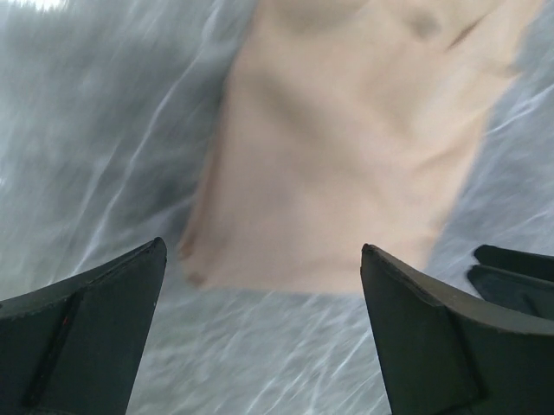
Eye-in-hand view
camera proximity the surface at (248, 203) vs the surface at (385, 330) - the surface at (385, 330)
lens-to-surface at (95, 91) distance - 15.3 cm
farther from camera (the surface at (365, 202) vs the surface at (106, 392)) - the surface at (365, 202)
